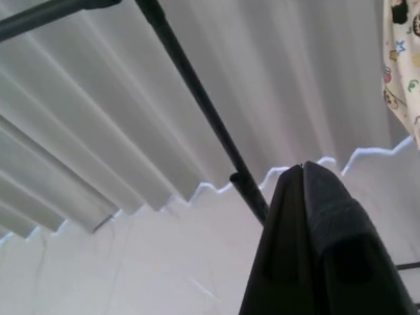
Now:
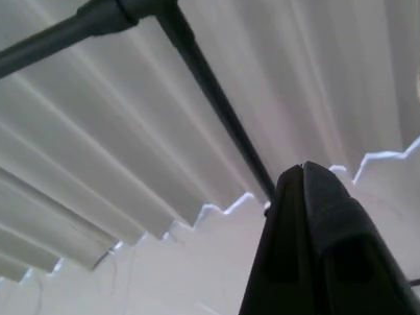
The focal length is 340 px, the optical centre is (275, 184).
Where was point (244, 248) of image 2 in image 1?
[232, 226]
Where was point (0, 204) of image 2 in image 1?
[14, 163]
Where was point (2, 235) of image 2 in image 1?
[14, 192]
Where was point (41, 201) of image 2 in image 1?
[51, 164]
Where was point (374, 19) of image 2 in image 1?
[365, 19]
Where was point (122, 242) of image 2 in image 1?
[122, 210]
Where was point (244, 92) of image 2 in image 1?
[241, 78]
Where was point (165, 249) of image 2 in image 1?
[161, 222]
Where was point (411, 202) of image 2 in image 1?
[391, 197]
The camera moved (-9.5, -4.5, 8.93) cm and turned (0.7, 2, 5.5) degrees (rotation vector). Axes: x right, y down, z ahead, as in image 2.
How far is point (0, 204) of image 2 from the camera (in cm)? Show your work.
In image 1: (14, 163)
Lens distortion: too large to triangulate
Depth by eye ≈ 136.7 cm
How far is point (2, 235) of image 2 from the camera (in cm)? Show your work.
In image 1: (14, 192)
Lens distortion: too large to triangulate
Depth by eye ≈ 148.5 cm
